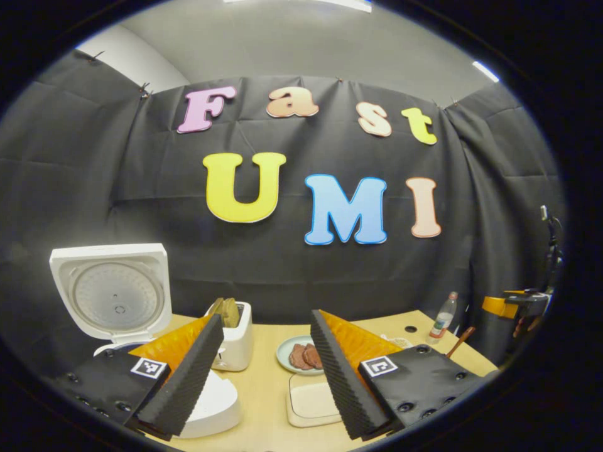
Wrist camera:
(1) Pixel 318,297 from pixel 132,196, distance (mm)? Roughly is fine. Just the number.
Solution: 1048
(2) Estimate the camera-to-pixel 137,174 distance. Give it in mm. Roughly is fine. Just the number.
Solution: 719
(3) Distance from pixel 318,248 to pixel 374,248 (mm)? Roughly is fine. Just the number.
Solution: 249
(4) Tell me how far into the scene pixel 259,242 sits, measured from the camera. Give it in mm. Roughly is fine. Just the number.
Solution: 800
